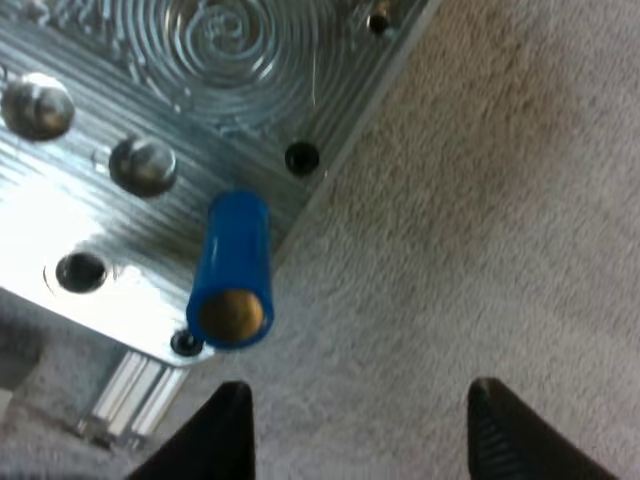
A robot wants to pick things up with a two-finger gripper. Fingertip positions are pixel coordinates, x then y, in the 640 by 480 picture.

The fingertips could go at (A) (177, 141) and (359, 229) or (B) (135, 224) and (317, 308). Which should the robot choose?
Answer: B

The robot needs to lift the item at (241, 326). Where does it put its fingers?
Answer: [[151, 231], [306, 279]]

